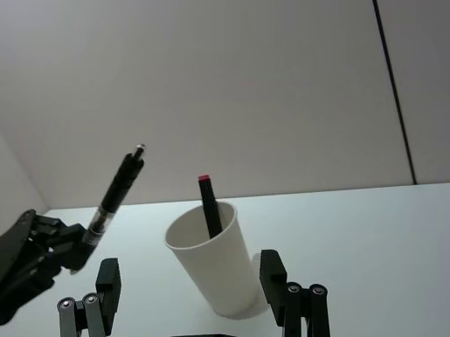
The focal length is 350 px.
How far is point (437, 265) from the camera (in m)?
0.356
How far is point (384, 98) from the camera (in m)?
0.439
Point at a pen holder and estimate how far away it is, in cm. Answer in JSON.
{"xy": [214, 259], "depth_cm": 36.1}
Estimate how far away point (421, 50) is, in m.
0.393
